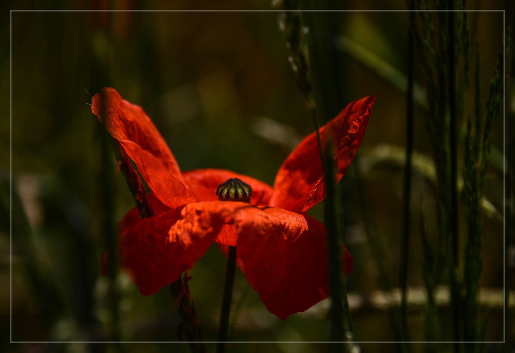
Q1. When you look at this picture and think about how far things are from the camera, which would you say is nearer, the thin green stem at column 319, row 139 or the poppy seed capsule at column 234, row 191?
A1. the thin green stem

